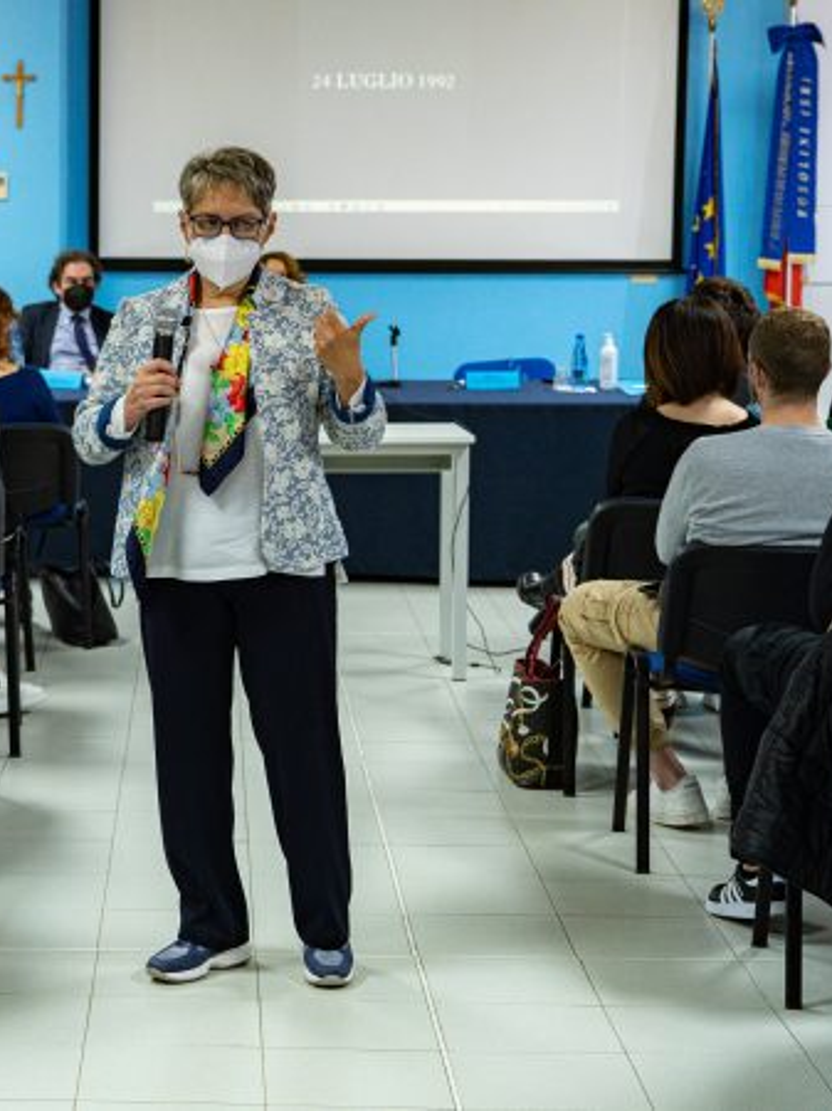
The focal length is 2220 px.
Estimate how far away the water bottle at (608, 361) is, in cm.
895.3
